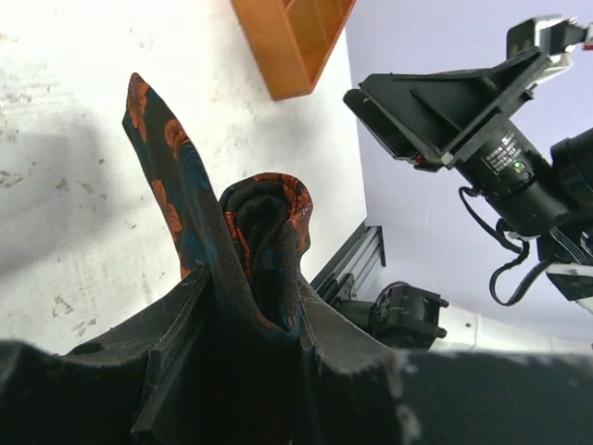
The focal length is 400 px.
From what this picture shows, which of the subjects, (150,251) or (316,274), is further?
(316,274)

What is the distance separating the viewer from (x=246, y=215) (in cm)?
14.4

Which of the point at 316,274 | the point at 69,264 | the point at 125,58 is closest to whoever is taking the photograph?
the point at 69,264

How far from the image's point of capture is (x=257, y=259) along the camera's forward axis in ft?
0.42

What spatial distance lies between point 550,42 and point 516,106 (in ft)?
0.22

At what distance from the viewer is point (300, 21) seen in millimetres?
470

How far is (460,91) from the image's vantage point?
30.7cm

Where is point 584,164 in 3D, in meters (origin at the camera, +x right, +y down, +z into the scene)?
(0.218, -0.044, 0.321)

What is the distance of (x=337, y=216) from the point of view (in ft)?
2.13

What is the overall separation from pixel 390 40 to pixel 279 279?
720 mm

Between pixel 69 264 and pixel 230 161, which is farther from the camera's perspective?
pixel 230 161

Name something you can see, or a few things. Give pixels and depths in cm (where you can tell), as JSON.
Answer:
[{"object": "tiny label", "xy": [503, 153], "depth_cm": 33.3}, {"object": "floppy orange-patterned tie", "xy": [263, 232]}]

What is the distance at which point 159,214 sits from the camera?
29.8 cm

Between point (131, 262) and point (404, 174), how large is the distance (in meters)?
0.62

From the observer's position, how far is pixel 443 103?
0.31 meters

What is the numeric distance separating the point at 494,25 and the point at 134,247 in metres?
0.67

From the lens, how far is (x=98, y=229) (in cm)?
25.0

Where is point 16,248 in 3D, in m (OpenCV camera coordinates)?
(-0.151, 0.014, 0.203)
